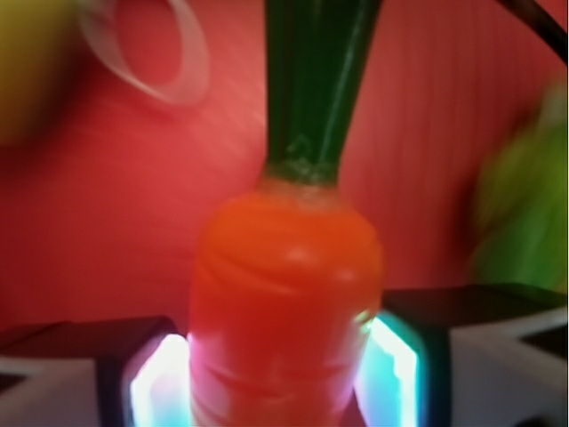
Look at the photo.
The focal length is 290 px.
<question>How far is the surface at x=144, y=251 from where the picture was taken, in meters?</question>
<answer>Depth: 0.104 meters.</answer>
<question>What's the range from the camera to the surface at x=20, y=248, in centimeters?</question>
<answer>The surface at x=20, y=248 sits about 10.0 centimeters away.</answer>
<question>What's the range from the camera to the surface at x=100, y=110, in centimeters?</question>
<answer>Approximately 9.9 centimeters.</answer>
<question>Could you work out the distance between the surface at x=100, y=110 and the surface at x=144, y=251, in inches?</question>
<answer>2.0 inches or so.</answer>
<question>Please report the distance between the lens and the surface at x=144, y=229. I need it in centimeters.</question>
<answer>10.3 centimeters, roughly.</answer>
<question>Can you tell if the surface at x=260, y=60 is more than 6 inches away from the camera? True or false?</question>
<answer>false</answer>
